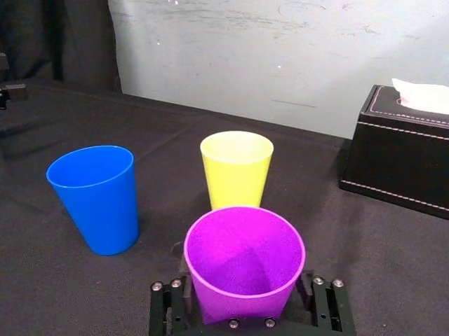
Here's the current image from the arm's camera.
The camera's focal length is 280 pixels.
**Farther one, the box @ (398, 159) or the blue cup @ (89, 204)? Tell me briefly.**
For the box @ (398, 159) versus the blue cup @ (89, 204), the deeper object is the box.

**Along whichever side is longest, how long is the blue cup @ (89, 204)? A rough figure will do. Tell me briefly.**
Taking its longest dimension, the blue cup @ (89, 204) measures about 94 mm.

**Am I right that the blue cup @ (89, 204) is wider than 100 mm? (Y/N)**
N

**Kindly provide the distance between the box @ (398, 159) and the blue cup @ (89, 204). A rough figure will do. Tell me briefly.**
The distance of the box @ (398, 159) from the blue cup @ (89, 204) is about 288 mm.

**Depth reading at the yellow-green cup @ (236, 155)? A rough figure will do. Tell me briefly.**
Measured from the camera, the yellow-green cup @ (236, 155) is 278 mm away.

